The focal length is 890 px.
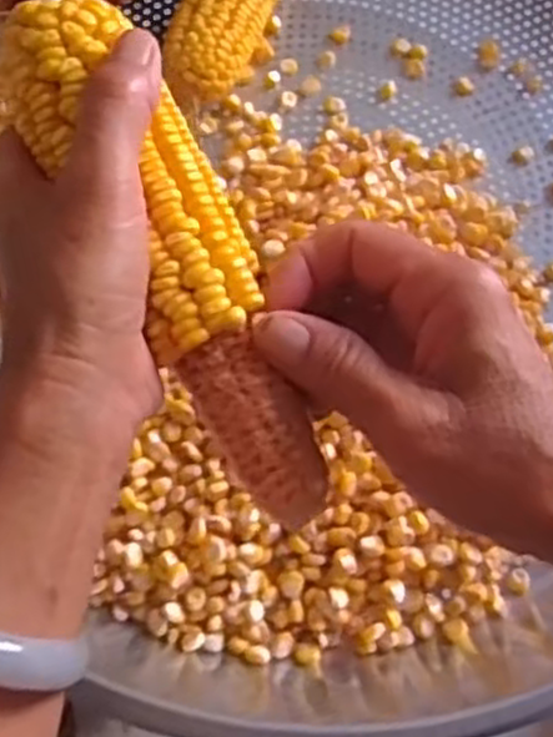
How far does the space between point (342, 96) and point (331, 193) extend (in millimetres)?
76

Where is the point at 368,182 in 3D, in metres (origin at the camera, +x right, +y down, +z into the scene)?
(0.049, -0.099, 0.460)

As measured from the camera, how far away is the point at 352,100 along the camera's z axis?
495 mm

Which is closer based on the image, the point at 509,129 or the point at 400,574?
the point at 400,574

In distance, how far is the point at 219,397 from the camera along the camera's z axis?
0.292 meters

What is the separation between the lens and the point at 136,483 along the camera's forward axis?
42.4cm

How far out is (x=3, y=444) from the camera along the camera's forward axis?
0.255 m

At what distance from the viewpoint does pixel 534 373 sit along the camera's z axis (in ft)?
0.879

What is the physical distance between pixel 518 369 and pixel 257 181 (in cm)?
24.1

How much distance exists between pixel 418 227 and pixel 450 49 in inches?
5.13

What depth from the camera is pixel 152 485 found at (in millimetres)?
425

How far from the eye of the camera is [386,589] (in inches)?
16.36

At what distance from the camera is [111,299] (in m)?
0.263

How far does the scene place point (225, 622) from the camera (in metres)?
0.411

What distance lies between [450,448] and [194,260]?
0.099 meters

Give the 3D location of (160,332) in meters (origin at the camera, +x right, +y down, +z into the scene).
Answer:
(-0.037, -0.013, 0.290)

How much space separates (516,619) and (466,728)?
7.4cm

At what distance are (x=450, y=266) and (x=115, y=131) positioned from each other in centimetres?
11.2

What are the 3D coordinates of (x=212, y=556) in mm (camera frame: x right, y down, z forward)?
(-27, 78, 408)

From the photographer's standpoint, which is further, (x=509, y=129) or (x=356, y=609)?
(x=509, y=129)
